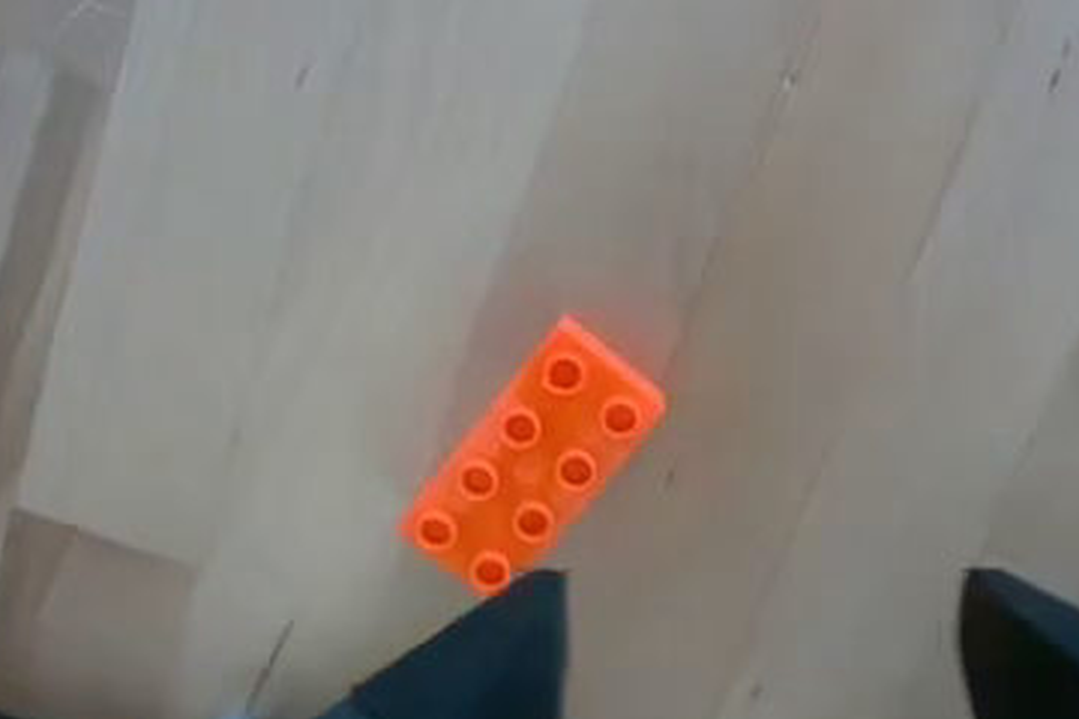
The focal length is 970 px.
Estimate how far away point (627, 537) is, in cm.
25.6
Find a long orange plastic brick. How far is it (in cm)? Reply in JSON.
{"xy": [540, 453], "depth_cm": 22.9}
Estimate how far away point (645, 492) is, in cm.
25.3
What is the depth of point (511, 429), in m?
0.227
